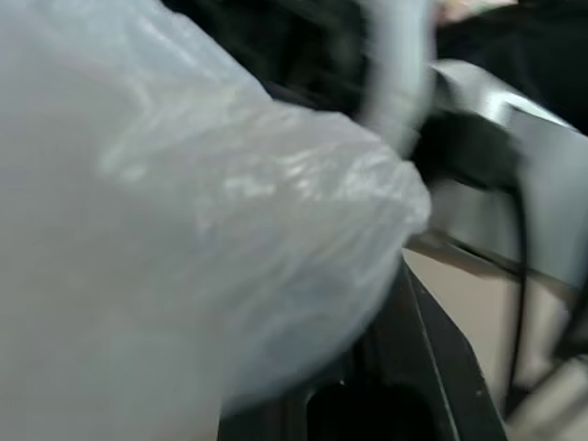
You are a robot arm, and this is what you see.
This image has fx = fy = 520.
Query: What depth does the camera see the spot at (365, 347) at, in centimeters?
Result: about 6.6 centimeters
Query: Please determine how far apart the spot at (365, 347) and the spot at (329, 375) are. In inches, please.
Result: about 0.2 inches
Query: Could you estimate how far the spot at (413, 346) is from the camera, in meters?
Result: about 0.067 meters
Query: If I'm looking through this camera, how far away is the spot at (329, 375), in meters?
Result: about 0.064 meters
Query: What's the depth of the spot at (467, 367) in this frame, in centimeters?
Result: about 6.7 centimeters
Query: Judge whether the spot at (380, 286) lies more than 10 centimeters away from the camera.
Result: no
